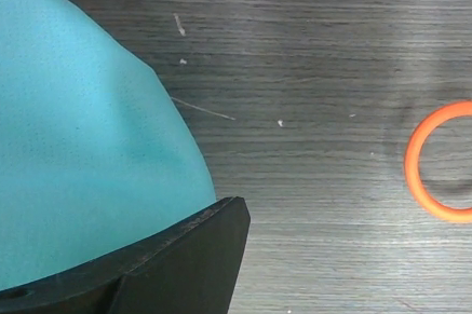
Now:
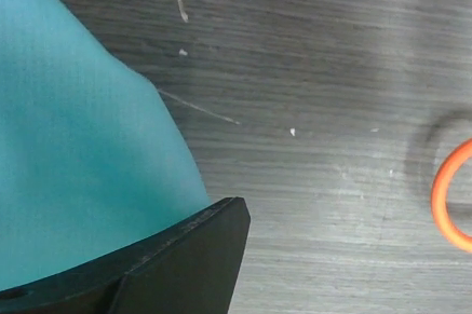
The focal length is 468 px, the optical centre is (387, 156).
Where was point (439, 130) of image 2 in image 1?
[411, 110]
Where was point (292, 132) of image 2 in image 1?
[279, 123]
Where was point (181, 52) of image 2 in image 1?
[182, 61]
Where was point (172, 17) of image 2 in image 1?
[172, 33]
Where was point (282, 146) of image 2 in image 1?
[272, 136]
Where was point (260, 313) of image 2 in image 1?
[269, 297]
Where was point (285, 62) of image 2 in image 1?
[268, 61]
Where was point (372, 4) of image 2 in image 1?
[336, 3]
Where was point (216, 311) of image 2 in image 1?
on the gripper
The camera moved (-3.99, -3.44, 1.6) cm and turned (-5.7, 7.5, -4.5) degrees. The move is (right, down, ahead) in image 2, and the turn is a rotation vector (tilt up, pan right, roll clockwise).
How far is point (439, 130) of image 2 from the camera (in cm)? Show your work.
Match in image 1: (411, 110)
Lens distortion: small
With the camera's turn undone = (411, 110) rotated by (5.7, -7.5, 4.5) degrees = (355, 62)
Parallax in x = 355 − 439 = -84 px
Pixels from centre = 355 − 387 = -32 px
Depth = (focal length × move right − pixels from centre × move ahead) / parallax = (468 × (-3.99) − (-32) × 1.6) / (-84) = (-1867.32 − (-51.2)) / (-84) = -1816.12 / (-84) = 21.6 cm
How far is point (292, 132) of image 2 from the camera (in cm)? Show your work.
Match in image 1: (279, 123)
Lens distortion: small
With the camera's turn undone = (279, 123) rotated by (5.7, -7.5, 4.5) degrees = (215, 62)
Parallax in x = 215 − 292 = -77 px
Pixels from centre = 215 − 387 = -172 px
Depth = (focal length × move right − pixels from centre × move ahead) / parallax = (468 × (-3.99) − (-172) × 1.6) / (-77) = (-1867.32 − (-275.2)) / (-77) = -1592.12 / (-77) = 20.7 cm
